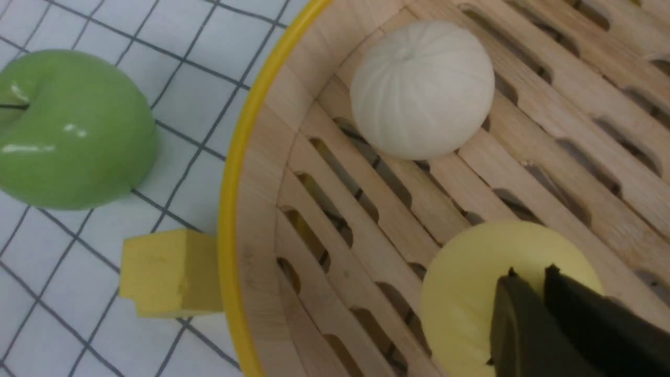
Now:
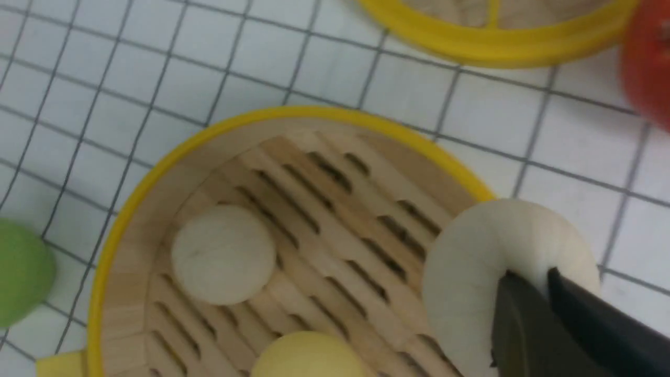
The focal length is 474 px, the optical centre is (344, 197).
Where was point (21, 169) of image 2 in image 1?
[137, 39]
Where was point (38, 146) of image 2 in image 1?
[162, 14]
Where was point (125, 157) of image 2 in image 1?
[270, 21]
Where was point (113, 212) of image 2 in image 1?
[243, 85]
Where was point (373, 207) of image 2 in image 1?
[644, 44]
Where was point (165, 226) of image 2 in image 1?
[323, 70]
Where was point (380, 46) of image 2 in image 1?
out of view
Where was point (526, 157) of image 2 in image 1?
out of view
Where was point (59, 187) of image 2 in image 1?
[179, 58]
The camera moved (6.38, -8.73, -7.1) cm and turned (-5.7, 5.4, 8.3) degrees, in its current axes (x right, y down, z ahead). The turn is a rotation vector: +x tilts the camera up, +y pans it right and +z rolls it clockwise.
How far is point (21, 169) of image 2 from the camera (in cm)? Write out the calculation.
Same point in image 1: (137, 39)
Lens distortion: small
With the camera's turn undone = (137, 39) rotated by (5.7, -5.4, -8.3) degrees = (46, 13)
Disparity in y = 13 − 169 = -156 px
Pixels from centre = 13 − 197 = -184 px
Depth = (focal length × move down − pixels from centre × move ahead) / disparity = (474 × (-8.73) − (-184) × (-7.1)) / (-156) = (-4138.02 − 1306.4) / (-156) = -5444.42 / (-156) = 34.9 cm
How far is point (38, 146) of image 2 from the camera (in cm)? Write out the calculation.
Same point in image 1: (162, 14)
Lens distortion: small
With the camera's turn undone = (162, 14) rotated by (5.7, -5.4, -8.3) degrees = (68, -18)
Disparity in y = -18 − 146 = -164 px
Pixels from centre = -18 − 197 = -215 px
Depth = (focal length × move down − pixels from centre × move ahead) / disparity = (474 × (-8.73) − (-215) × (-7.1)) / (-164) = (-4138.02 − 1526.5) / (-164) = -5664.52 / (-164) = 34.5 cm
